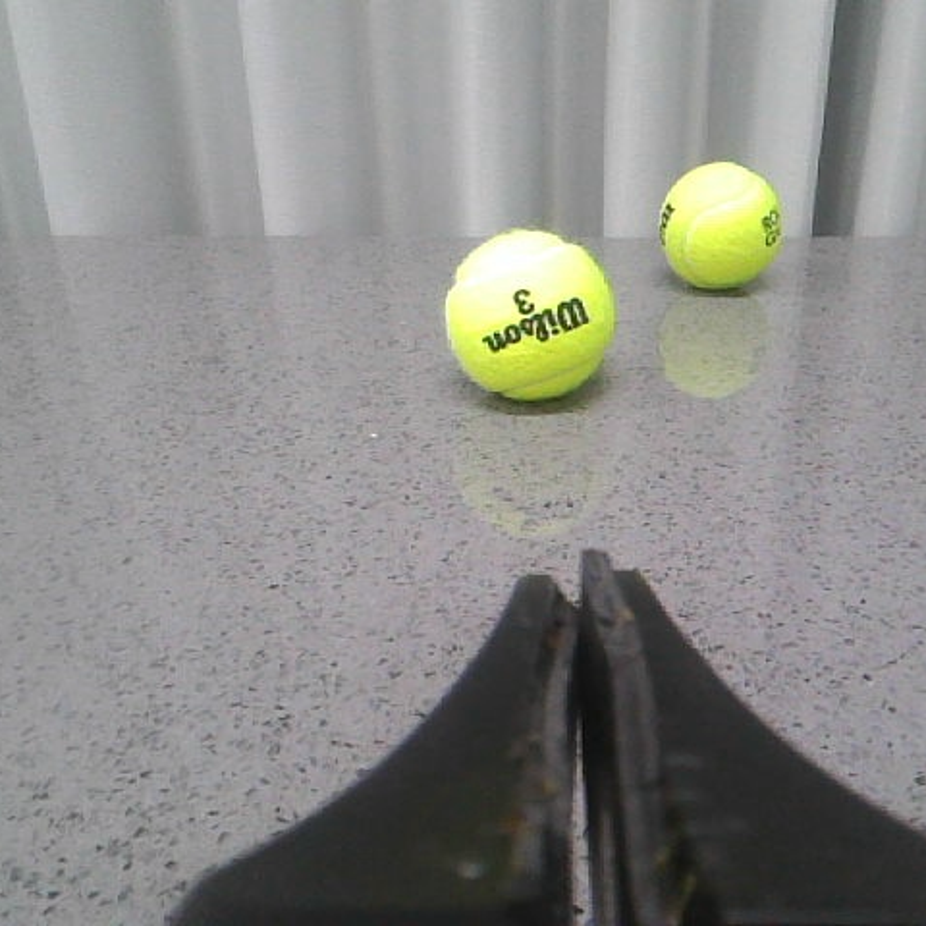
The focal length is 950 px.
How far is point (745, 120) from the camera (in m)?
0.616
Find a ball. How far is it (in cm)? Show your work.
Position in the image: (527, 303)
Opposite edges: (530, 230), (530, 400)
Apparent size = 400 − 230 = 170 px
Physical size ≈ 6.5 cm
Distance = focal length × physical size / apparent size = 950 × 6.5 / 170 = 36.3 cm
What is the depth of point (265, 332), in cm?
46.0
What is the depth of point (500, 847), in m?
0.061
